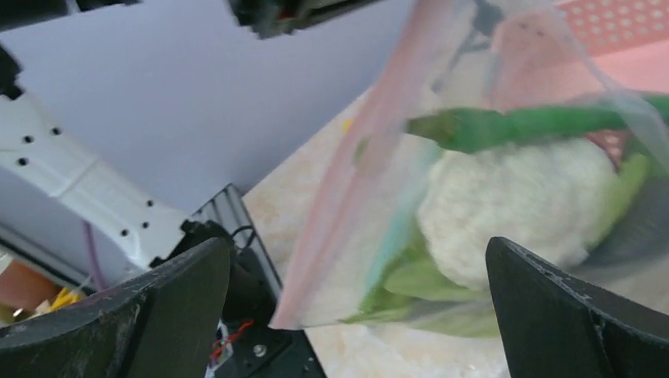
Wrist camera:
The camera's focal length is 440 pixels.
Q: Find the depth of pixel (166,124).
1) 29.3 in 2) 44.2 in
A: 1
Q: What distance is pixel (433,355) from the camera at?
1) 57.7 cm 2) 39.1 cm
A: 2
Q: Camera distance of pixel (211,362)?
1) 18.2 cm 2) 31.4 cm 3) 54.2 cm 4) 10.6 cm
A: 3
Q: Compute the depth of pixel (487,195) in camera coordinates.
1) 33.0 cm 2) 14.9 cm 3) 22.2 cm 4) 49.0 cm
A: 3
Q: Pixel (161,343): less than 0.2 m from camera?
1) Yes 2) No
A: 1
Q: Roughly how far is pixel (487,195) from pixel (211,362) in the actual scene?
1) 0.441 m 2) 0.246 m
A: 1
